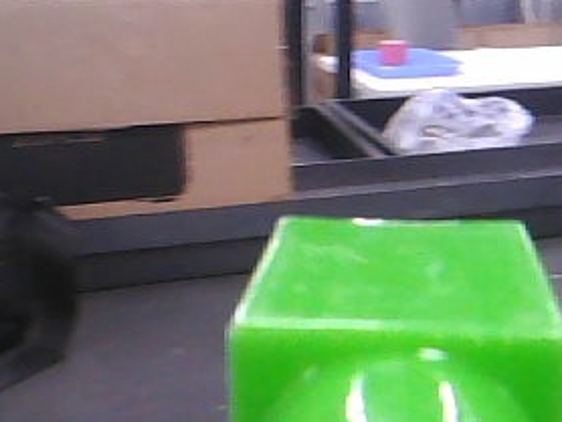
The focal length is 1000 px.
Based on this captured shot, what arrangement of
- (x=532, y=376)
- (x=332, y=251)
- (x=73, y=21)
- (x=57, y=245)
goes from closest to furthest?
(x=532, y=376) → (x=332, y=251) → (x=57, y=245) → (x=73, y=21)

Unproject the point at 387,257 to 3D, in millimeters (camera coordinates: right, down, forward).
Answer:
(12, 5, 112)

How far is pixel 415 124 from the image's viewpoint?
5.812 ft

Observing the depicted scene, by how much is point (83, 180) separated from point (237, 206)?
0.145 m

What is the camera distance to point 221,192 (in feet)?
3.259

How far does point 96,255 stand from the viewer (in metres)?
0.958

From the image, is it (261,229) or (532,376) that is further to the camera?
(261,229)

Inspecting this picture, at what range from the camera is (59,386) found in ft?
2.659

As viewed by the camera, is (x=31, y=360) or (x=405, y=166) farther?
(x=405, y=166)

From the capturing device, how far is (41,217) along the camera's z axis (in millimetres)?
853

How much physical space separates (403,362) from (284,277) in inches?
0.77

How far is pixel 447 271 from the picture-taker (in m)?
0.107

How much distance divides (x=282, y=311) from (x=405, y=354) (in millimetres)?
13

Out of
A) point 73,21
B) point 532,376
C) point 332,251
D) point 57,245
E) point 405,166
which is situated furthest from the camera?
point 405,166

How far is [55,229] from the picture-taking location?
33.19 inches

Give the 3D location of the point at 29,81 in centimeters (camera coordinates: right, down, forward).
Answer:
(-22.4, -11.6, 92.9)

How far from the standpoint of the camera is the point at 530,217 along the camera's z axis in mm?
1062

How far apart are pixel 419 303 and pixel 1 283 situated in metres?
0.764

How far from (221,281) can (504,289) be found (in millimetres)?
906

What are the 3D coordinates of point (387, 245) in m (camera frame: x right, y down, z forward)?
(0.012, 0.004, 0.116)

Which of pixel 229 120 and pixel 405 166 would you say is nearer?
pixel 229 120

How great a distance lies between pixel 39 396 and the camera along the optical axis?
795mm

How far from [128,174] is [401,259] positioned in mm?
872
